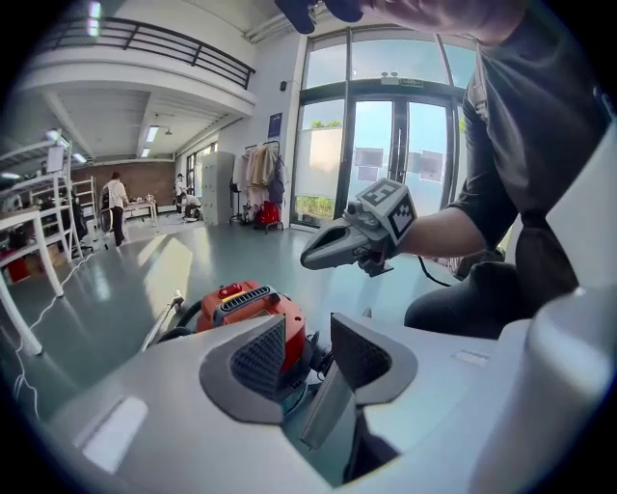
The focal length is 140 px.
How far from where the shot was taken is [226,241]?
1810 millimetres

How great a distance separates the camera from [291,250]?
1.776m

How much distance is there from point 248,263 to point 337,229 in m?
1.281

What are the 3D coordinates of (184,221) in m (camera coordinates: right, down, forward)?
(-3.729, -0.667, 3.582)

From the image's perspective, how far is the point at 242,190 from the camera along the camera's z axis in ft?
7.842

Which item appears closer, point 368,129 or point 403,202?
point 403,202

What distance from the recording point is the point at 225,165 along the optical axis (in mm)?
2665

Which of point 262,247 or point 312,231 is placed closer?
point 262,247

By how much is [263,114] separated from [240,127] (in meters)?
0.710

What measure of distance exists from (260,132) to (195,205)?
358.6 cm

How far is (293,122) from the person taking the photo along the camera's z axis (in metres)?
2.144

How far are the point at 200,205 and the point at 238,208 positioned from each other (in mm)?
2771

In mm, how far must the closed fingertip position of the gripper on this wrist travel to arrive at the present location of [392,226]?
162

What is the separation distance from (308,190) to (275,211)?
73.0cm

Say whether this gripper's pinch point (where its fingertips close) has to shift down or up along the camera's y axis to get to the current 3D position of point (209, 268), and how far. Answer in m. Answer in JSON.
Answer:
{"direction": "down", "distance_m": 0.171}

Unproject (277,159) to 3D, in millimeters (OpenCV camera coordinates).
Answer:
(-507, -1345, 2123)

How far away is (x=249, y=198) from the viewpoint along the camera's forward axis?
234.2cm

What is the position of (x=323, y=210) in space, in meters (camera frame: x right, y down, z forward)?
(0.256, -0.580, 2.529)

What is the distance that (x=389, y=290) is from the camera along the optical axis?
3.702ft

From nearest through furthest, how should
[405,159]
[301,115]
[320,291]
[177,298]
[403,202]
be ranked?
[403,202] < [177,298] < [320,291] < [405,159] < [301,115]

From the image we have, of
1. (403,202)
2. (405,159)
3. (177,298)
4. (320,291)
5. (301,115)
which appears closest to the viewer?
(403,202)

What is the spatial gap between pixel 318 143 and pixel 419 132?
1.605 metres

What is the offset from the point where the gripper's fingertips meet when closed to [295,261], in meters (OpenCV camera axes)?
(-0.147, 0.137, 1.388)

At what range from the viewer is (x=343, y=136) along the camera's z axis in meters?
1.942

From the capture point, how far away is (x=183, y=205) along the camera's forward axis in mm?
4043

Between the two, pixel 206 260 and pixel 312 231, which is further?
pixel 312 231

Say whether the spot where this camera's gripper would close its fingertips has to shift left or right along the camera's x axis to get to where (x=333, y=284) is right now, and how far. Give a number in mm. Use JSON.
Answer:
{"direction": "right", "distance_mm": 193}
